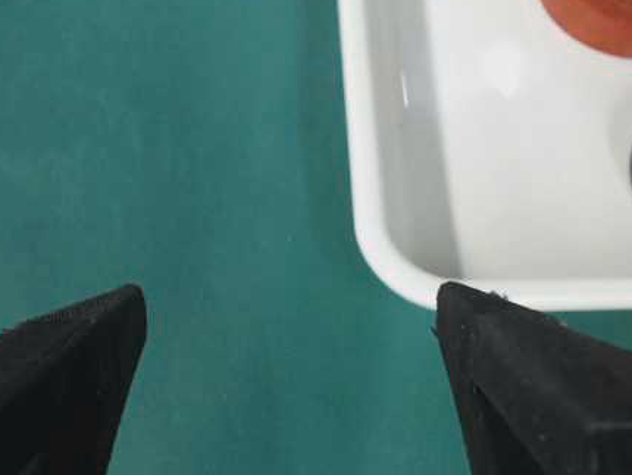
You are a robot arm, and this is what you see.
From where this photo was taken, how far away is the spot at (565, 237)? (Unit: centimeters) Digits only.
34.7
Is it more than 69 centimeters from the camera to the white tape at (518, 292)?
not in the image
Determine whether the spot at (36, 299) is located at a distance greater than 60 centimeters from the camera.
no
